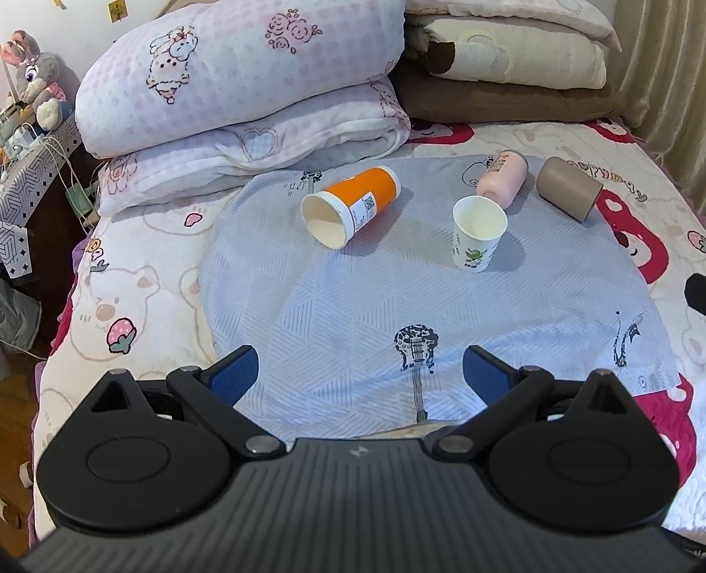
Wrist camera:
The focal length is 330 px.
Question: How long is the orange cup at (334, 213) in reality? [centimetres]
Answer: 15 cm

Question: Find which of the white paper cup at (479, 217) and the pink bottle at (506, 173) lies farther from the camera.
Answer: The pink bottle

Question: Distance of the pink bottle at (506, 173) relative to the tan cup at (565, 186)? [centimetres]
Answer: 10 cm

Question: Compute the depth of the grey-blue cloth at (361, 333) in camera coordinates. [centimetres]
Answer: 38 cm

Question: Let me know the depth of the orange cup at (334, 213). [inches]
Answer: 17 in

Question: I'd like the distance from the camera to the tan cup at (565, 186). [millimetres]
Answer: 430 mm

